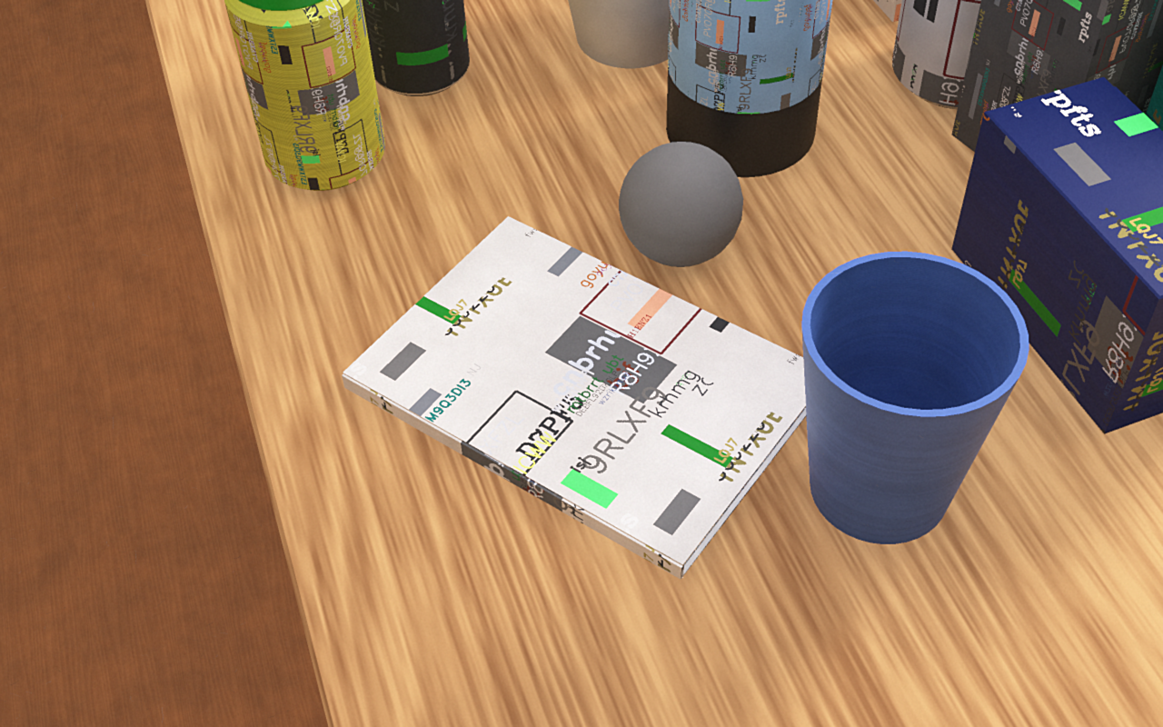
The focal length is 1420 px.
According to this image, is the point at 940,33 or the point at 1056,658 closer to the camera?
the point at 1056,658

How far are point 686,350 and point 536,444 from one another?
8.2 centimetres

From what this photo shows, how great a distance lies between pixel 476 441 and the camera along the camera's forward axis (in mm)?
588

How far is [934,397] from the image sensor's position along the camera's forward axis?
1.861ft

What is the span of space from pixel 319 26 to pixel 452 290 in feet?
0.427

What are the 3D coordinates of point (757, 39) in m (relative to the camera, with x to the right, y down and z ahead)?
(0.079, -0.146, 0.642)

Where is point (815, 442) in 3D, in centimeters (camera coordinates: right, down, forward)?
(8.8, 3.0, 53.8)

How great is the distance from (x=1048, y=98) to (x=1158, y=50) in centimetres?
7.9

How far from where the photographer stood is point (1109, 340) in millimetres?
569

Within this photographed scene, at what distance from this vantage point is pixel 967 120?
0.705 m

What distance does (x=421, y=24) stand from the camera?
2.343ft

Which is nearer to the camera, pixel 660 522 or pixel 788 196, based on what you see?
pixel 660 522

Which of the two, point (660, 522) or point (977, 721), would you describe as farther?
point (660, 522)

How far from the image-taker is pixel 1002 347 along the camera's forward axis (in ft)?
1.706

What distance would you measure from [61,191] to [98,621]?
29.71 inches

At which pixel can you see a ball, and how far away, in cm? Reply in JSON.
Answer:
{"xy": [680, 204], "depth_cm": 62.2}

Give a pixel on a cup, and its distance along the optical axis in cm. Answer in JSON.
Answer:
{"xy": [904, 360], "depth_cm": 56.4}

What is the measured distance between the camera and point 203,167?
0.719 metres

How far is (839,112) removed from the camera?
0.736m
